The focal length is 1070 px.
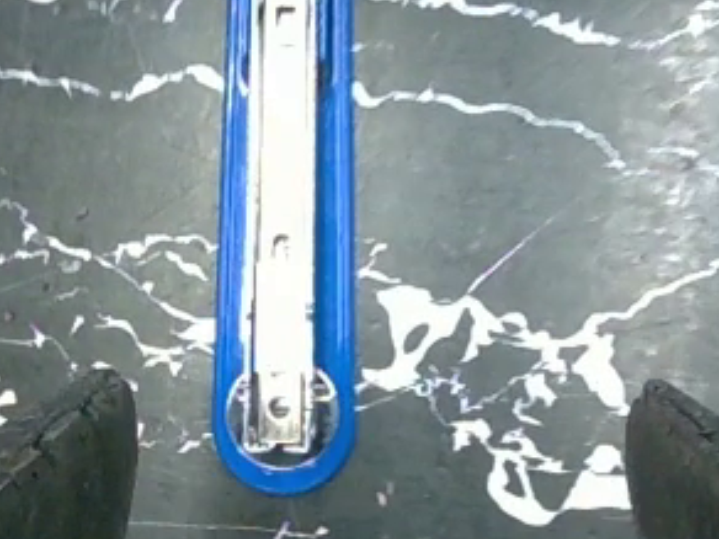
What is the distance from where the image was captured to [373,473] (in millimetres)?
281

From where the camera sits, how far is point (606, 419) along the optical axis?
11.10 inches

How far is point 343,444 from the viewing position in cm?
27.5

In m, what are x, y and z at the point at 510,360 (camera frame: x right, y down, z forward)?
(0.040, 0.024, 0.282)

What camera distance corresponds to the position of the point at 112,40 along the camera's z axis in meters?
0.29

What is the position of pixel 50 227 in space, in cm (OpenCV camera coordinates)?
(-8.1, -1.1, 28.4)

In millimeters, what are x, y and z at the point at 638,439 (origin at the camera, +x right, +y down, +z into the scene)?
(38, 23, 142)

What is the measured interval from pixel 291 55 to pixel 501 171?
6.5cm

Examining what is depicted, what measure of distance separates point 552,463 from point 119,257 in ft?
0.42

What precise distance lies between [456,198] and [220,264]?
0.213ft

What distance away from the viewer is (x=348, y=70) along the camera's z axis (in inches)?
11.13

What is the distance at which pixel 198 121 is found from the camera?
28.5 cm

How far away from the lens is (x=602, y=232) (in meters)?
0.28

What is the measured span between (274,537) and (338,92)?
118mm

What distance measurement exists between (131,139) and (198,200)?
0.079 feet

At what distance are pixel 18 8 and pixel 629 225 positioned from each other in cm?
17.4

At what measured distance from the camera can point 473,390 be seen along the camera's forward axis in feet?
0.93

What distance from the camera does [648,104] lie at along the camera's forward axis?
0.29 meters
